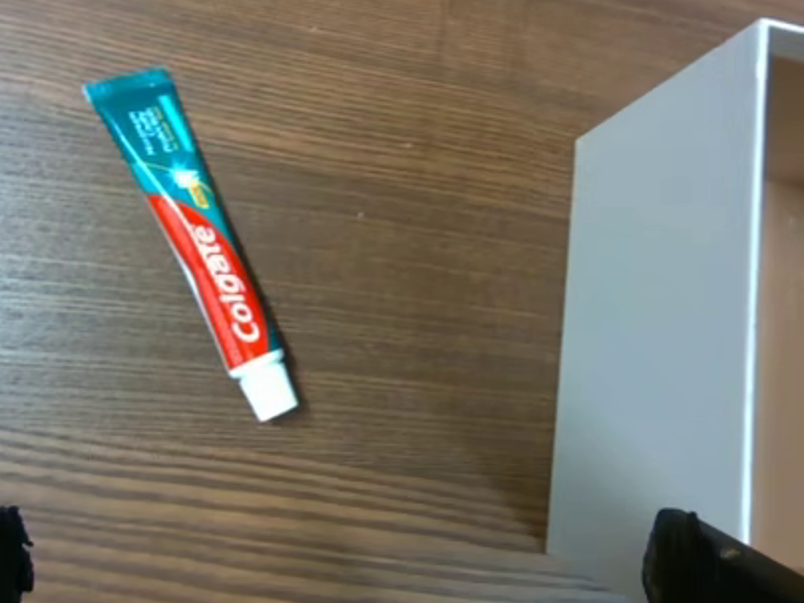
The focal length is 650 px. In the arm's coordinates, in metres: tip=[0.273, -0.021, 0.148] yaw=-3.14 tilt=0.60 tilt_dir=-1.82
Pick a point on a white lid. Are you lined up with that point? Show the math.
White lid: pixel (265, 381)
Spot straight below the gripper: (265, 444)
Error right in the image ≈ -0.002 m
Error up in the image ≈ 0.025 m
Image right, in the arm's axes = (cos(yaw), sin(yaw)) = (cos(-3.14), sin(-3.14)) = (-1.000, -0.002)
Image up, in the arm's axes = (-sin(yaw), cos(yaw)) = (0.002, -1.000)
Move = error right × image right + error up × image up = -0.002 × (-1.000, -0.002) + 0.025 × (0.002, -1.000) = (0.002, -0.025) m
Target = tip + move = (0.273, -0.021) + (0.002, -0.025) = (0.275, -0.046) m
Distance to move = √(0.002² + (-0.025)²) = 0.025 m
Lined up (within 0.02 m)? 0.025 ≥ 0.02, so no
